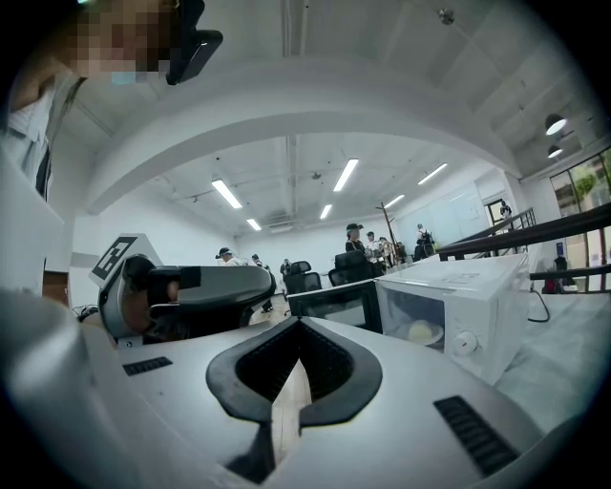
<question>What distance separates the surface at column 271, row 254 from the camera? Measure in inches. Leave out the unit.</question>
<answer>209.5</answer>
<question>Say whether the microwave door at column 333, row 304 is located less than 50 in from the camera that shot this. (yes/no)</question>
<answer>Yes</answer>
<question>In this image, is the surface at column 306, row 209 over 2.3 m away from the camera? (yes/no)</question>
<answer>Yes</answer>
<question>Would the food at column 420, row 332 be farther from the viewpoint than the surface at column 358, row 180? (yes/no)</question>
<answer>No</answer>
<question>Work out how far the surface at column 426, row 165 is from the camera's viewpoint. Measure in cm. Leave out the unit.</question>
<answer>352.7</answer>
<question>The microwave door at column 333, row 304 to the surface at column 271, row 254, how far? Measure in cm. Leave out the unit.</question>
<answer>494.9</answer>
